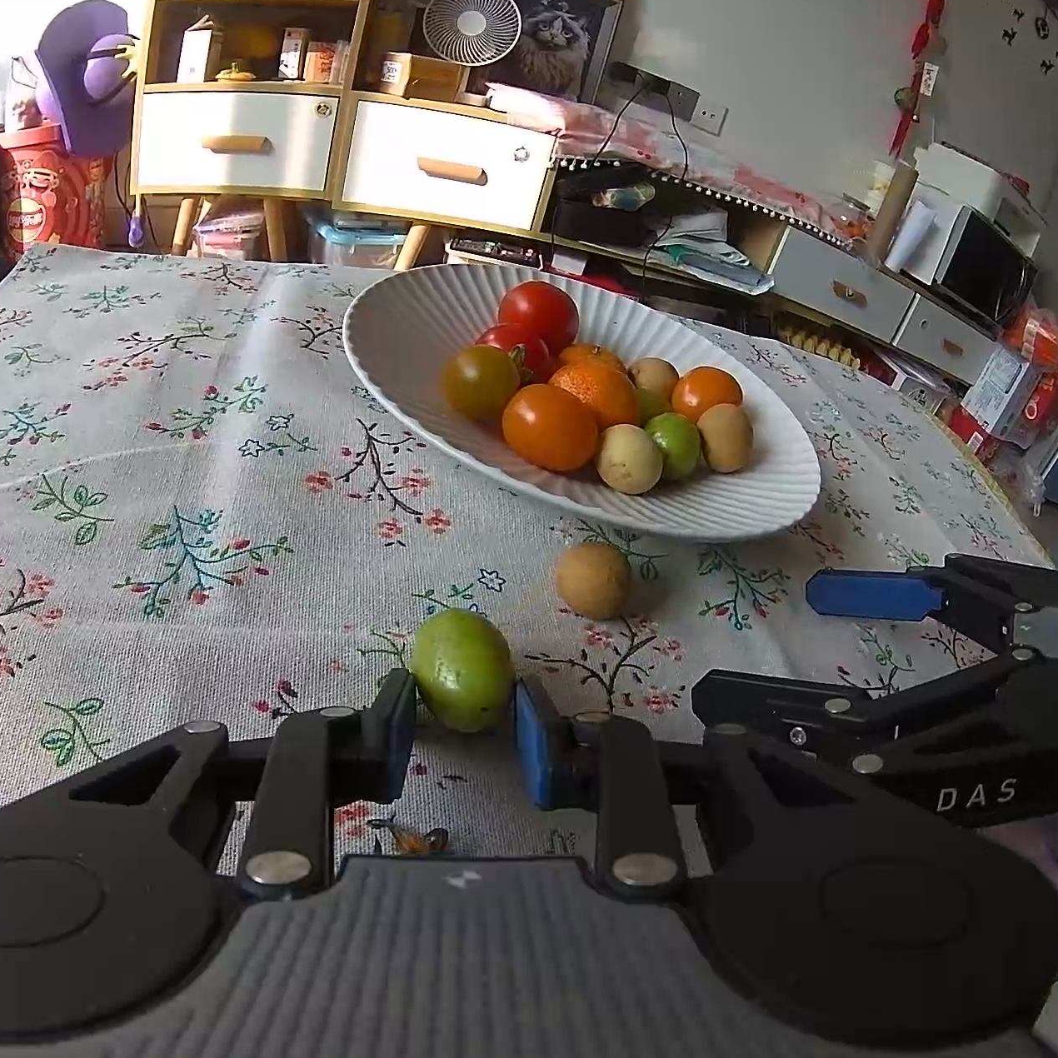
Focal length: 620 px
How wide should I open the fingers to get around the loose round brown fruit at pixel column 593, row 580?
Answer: I'd say 25 mm.
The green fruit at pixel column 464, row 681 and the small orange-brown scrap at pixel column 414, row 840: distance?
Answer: The distance is about 41 mm.
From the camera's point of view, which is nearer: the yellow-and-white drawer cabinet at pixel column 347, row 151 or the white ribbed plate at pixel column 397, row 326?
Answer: The white ribbed plate is closer.
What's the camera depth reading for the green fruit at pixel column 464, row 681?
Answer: Depth: 143 mm.
